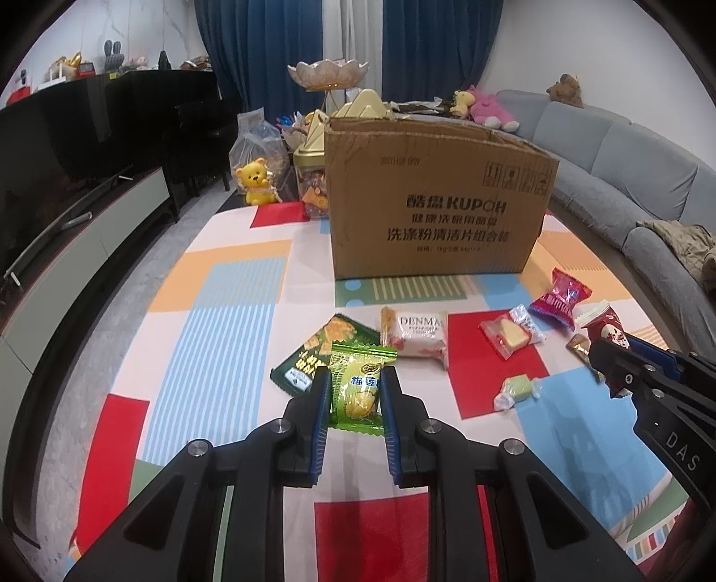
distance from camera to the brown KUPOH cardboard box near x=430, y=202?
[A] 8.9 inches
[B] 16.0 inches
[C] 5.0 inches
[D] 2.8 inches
A

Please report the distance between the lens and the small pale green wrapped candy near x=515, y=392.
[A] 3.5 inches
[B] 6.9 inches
B

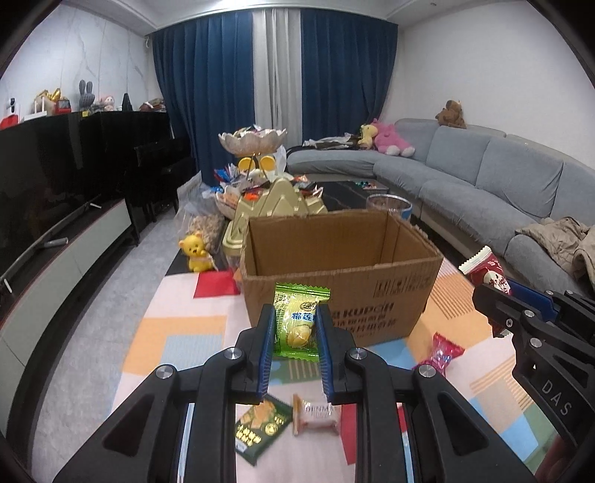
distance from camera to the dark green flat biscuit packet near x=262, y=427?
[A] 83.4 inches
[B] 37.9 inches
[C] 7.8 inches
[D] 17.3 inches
C

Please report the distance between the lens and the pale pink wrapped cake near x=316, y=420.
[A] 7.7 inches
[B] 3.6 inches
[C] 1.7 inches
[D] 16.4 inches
A

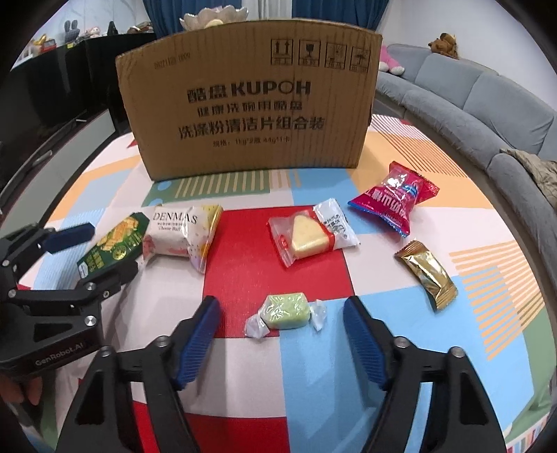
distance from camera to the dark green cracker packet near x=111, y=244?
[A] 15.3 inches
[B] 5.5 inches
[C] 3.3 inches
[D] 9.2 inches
B

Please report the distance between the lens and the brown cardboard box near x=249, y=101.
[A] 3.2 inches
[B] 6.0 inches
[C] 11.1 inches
B

